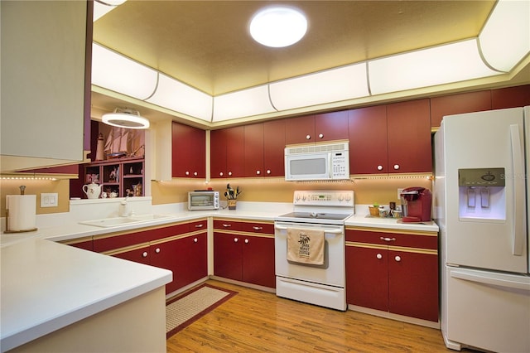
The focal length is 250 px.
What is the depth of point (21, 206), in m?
1.956
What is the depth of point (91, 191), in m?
2.697
